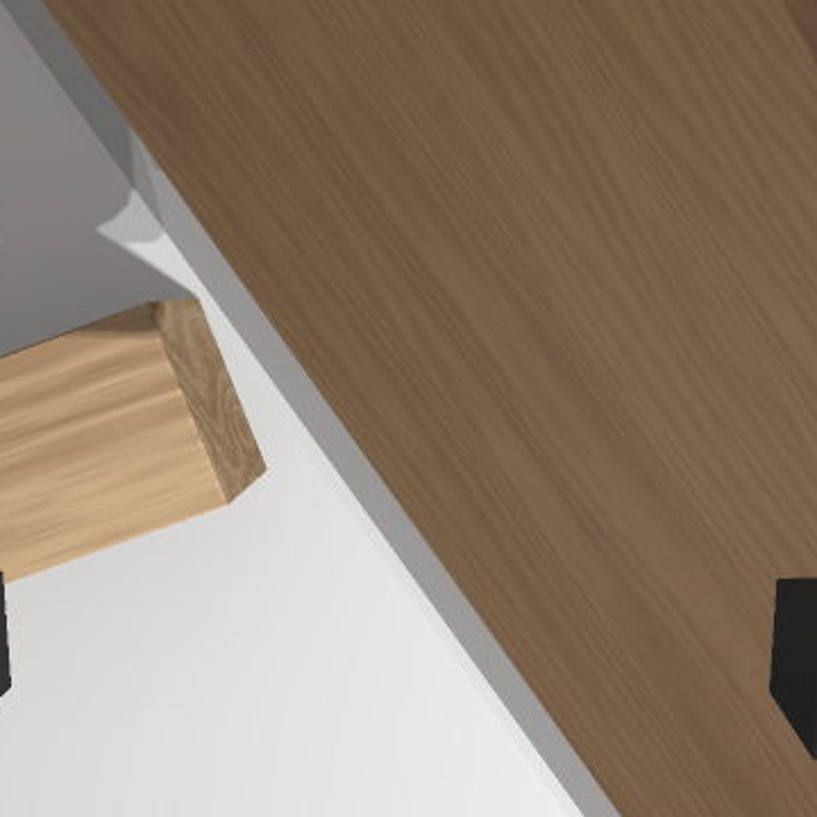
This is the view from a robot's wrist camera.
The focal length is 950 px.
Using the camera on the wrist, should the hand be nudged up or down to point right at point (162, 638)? Down.
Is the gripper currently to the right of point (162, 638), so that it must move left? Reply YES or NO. YES.
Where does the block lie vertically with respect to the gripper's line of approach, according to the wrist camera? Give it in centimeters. Up: 1.7 cm.
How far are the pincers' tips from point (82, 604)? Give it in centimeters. ~8.3 cm.
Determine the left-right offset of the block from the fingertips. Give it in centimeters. Left: 6.2 cm.
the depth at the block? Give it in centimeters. ~14.8 cm.
